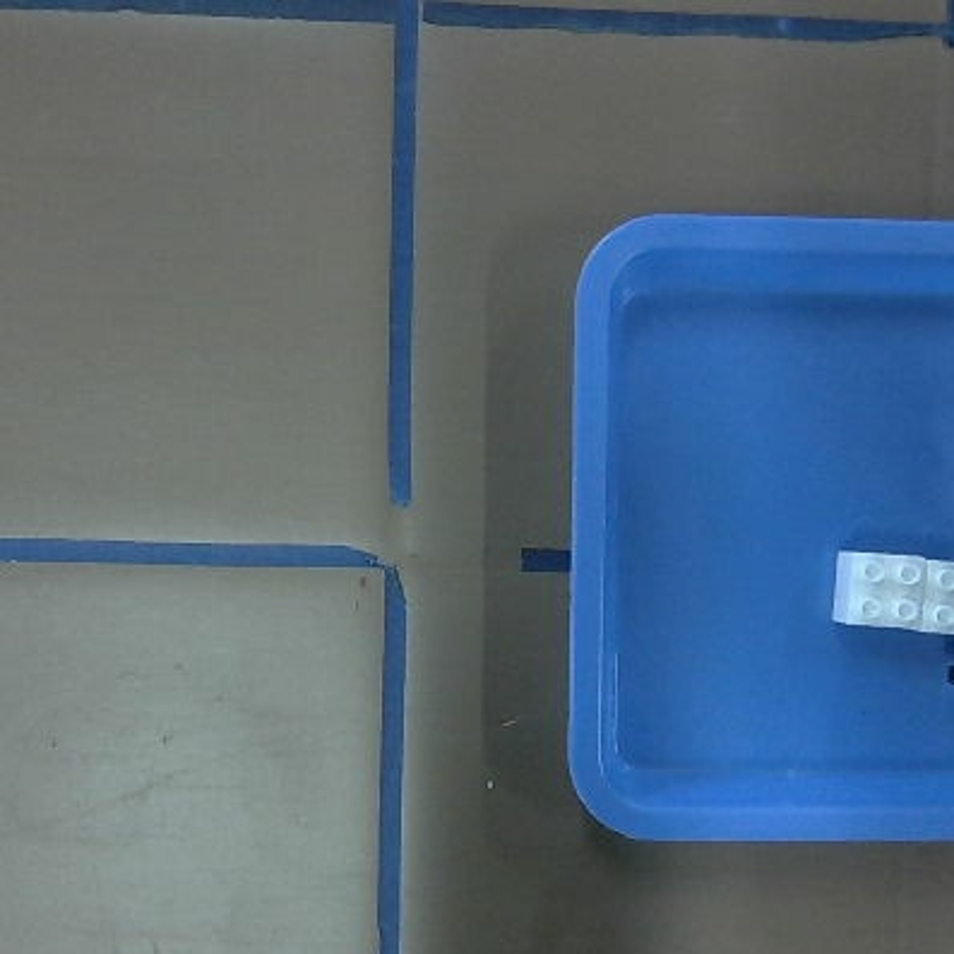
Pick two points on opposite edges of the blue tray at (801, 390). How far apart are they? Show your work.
Real size ≈ 25.7 cm
Edge pixels: (899, 222), (899, 837)
Apparent size = 837 - 222 = 615 px
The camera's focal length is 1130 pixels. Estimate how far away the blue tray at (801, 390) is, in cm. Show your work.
Distance from the camera = focal length * real size / apparent size = 1130 * 25.7 / 615 = 47.2 cm
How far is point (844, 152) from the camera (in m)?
0.481
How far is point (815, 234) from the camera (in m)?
0.472
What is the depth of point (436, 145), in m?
0.474
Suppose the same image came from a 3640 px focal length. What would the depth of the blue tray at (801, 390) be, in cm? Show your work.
Distance from the camera = focal length * real size / apparent size = 3640 * 25.7 / 615 = 152.1 cm
